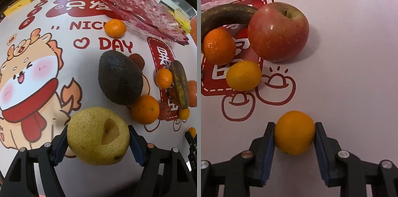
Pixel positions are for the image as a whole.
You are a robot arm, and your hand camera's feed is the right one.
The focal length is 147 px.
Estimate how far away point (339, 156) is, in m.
0.073
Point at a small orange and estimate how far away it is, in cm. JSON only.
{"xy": [294, 133], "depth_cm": 10.2}
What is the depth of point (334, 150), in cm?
8.2
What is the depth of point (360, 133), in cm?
13.0
